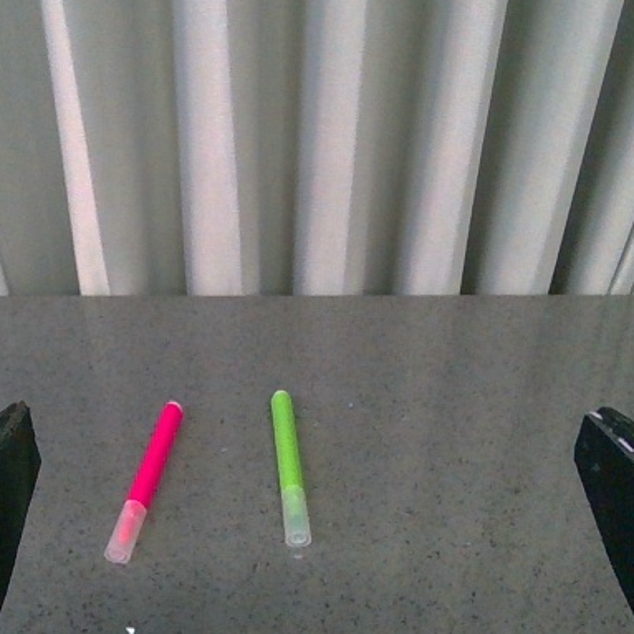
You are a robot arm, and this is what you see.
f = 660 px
Question: Give the end-effector-frame move to the pink pen, all three parts.
a) right by 72 mm / up by 263 mm / forward by 222 mm
b) left by 72 mm / up by 263 mm / forward by 222 mm
c) right by 72 mm / down by 263 mm / forward by 222 mm
d) left by 72 mm / down by 263 mm / forward by 222 mm
Answer: d

Question: In this image, how far are the gripper's fingertips from the green marker?
a) 1580 mm
b) 739 mm
c) 345 mm
Answer: c

